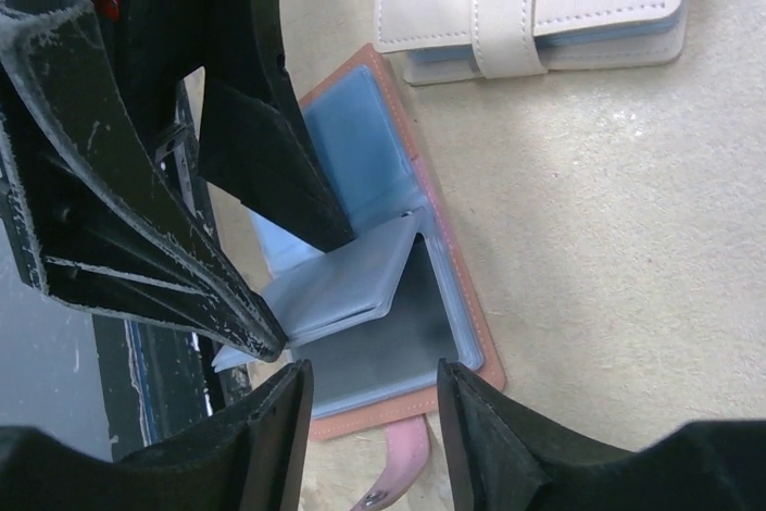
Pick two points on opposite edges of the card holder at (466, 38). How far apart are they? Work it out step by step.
Real span ~ 10.6 cm
Edge pixels: (374, 42), (682, 42)
Span in the image = 682 - 374 = 308 px
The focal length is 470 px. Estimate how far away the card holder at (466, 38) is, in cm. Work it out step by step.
Depth = focal length * real span / span in the image = 470 * 10.6 / 308 = 16.2 cm
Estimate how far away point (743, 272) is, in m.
0.14
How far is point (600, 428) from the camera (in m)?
0.16
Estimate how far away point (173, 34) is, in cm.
15.2
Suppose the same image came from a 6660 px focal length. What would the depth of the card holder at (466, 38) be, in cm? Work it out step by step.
Depth = focal length * real span / span in the image = 6660 * 10.6 / 308 = 229.2 cm
